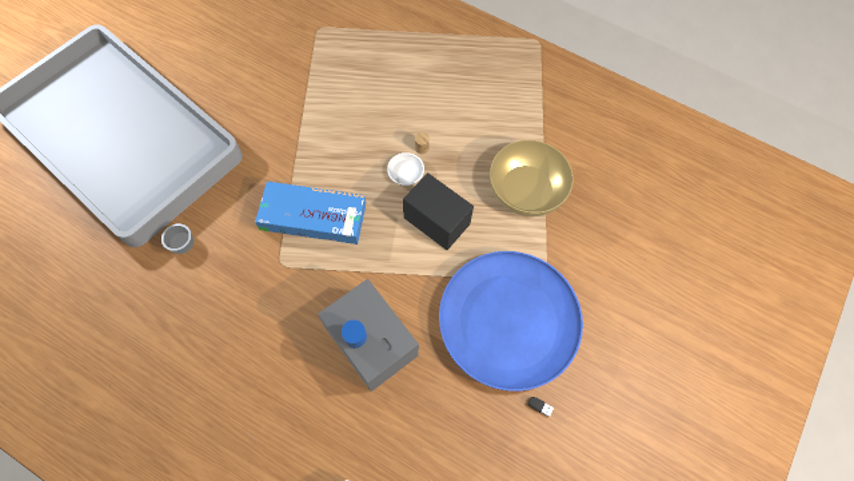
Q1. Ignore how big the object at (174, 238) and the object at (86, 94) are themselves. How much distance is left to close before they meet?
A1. 0.6 inches

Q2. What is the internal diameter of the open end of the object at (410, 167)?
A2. 1.9 inches

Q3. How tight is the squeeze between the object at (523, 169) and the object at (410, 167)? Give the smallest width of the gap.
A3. 3.7 inches

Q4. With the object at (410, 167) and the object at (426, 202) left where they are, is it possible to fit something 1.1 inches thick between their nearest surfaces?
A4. No

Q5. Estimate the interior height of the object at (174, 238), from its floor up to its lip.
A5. 0.7 inches

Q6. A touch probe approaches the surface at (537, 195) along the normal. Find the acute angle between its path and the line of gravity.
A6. 0 degrees

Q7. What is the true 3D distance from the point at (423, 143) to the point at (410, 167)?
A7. 1.6 inches

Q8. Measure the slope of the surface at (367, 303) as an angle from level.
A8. 0 degrees

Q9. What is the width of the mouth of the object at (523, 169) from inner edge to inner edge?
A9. 4.5 inches

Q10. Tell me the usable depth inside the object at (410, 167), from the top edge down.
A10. 0.3 inches

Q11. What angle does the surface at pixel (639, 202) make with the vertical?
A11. 90 degrees

